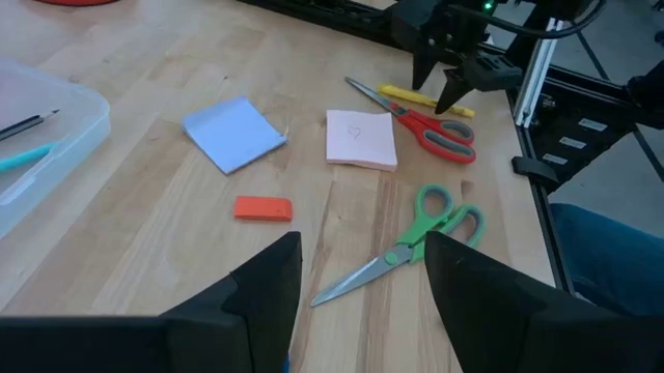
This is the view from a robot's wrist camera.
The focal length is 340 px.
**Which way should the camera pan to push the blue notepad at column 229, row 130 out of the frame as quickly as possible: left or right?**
right

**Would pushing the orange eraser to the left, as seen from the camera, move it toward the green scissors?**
no

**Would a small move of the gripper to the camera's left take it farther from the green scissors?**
yes

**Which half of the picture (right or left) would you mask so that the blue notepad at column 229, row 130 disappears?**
left

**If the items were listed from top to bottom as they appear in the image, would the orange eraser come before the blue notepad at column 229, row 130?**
no

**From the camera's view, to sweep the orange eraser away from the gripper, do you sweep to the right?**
no

